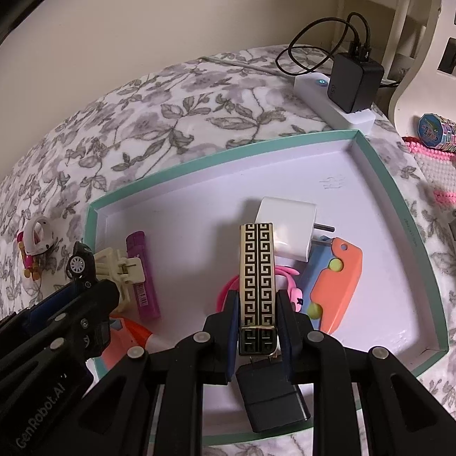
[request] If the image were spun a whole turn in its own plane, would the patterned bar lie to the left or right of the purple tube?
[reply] right
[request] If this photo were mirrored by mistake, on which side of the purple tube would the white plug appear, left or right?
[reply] left
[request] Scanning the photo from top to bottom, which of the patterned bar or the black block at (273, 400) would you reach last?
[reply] the black block
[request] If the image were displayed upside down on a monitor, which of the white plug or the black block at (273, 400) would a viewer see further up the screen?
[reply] the black block
